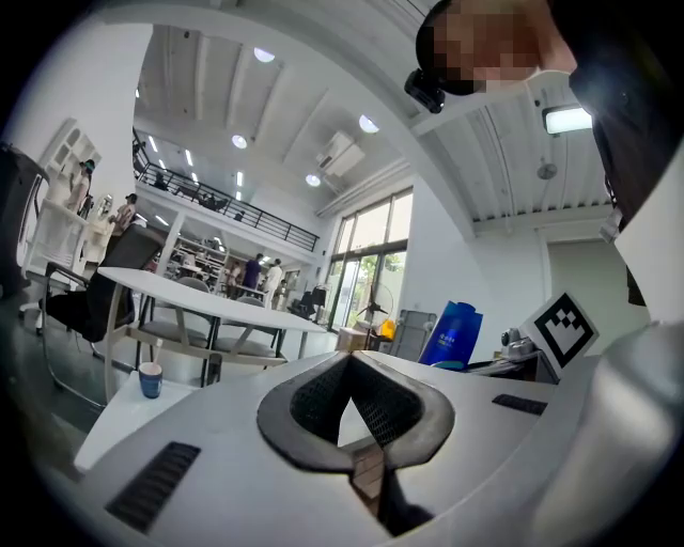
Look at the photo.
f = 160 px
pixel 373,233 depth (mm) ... 4604
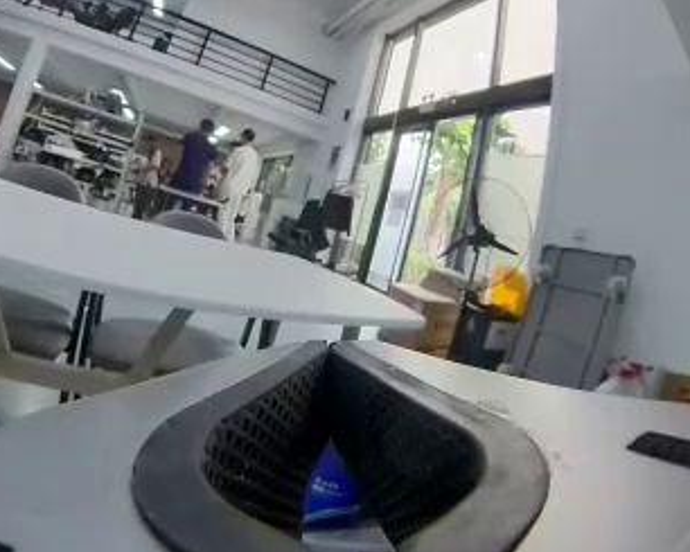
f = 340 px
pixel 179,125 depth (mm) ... 5144
